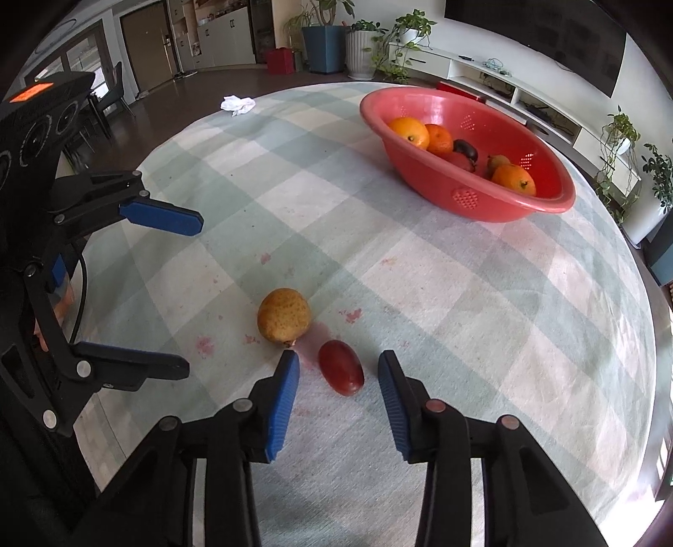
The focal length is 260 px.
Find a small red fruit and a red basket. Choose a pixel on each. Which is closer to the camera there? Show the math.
Small red fruit: pixel (341, 366), depth ≈ 11.4 cm
Red basket: pixel (496, 206), depth ≈ 14.1 cm
Depths: 11.4 < 14.1
Closer: small red fruit
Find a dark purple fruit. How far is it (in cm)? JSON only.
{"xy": [466, 147], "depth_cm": 19.9}
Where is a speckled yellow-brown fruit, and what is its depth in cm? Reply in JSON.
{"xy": [284, 315], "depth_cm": 11.9}
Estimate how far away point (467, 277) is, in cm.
15.3
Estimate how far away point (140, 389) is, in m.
0.12
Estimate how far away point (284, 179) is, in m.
0.20
